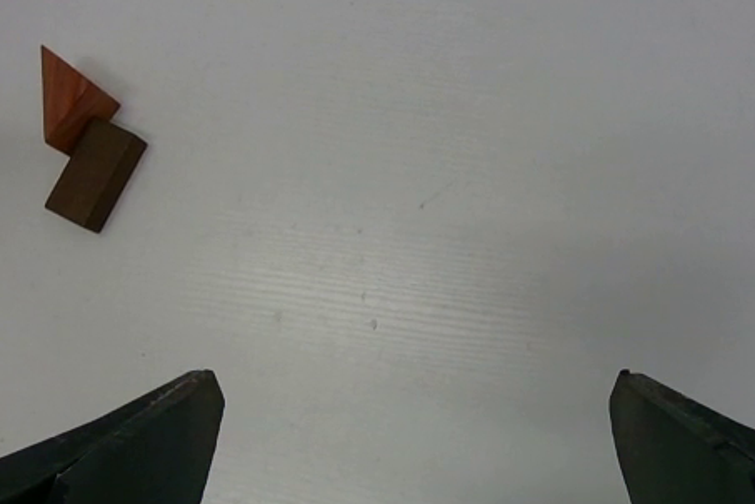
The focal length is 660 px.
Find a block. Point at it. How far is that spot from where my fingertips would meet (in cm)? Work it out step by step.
Where the fingertips would meet: pixel (411, 386), depth ≈ 14.9 cm
Block: pixel (107, 154), depth ≈ 36.4 cm
Forward = object depth - fingertip depth = 36.4 - 14.9 = 21.5 cm
Right of the fingertips ≈ -16.9 cm
Down from the fingertips ≈ -9.9 cm
Straight-line distance = √(forward² + right² + down²) = √(21.5² + (-16.9)² + (-9.9)²) = 29.1 cm
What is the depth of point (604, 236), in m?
0.337
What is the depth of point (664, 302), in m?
0.329
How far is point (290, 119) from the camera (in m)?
0.369
